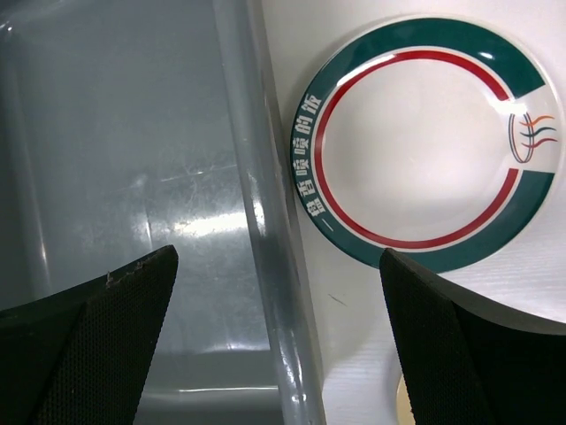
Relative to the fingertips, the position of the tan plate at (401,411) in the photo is lower.
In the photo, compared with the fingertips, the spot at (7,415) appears lower.
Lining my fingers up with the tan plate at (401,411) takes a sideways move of 9.9 cm right.
